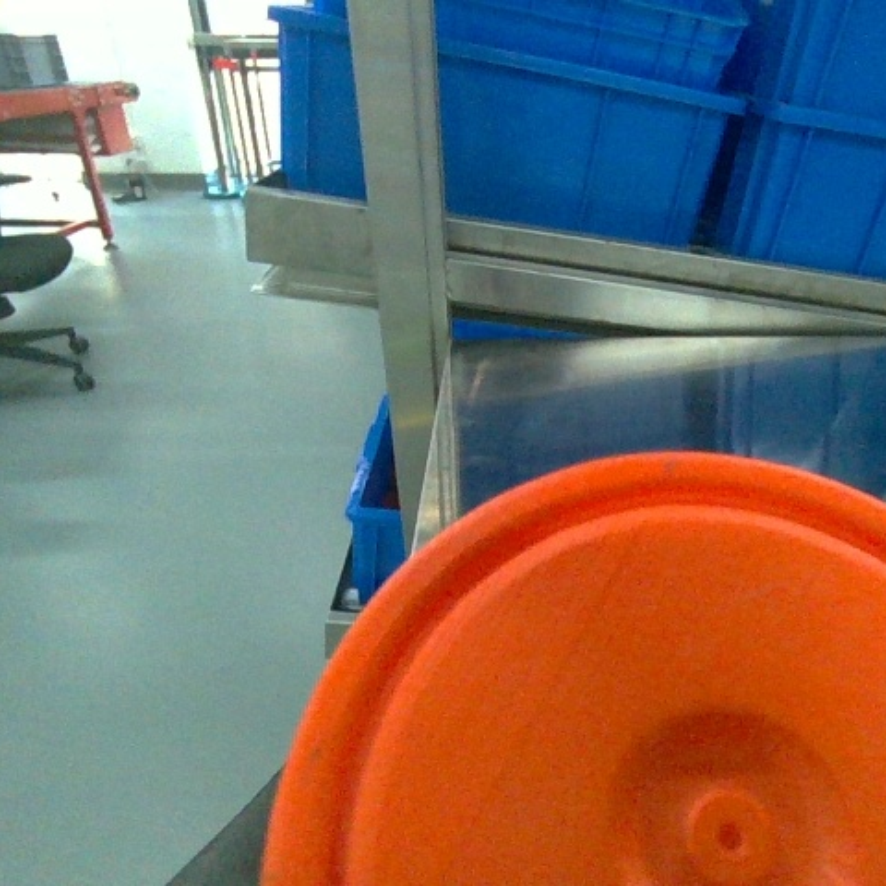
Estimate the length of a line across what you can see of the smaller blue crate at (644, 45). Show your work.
Real size ≈ 24.9 cm
Opposite edges: (482, 45), (735, 45)
Size in pixels = 735 − 482 = 253 px
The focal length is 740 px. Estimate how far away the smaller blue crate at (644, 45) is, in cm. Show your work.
Depth = focal length × real size ÷ size in pixels = 740 × 24.9 ÷ 253 = 72.8 cm
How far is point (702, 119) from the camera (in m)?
0.760
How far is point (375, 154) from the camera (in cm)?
62.5
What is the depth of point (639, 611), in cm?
7.8
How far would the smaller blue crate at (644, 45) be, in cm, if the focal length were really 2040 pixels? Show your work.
Depth = focal length × real size ÷ size in pixels = 2040 × 24.9 ÷ 253 = 200.8 cm
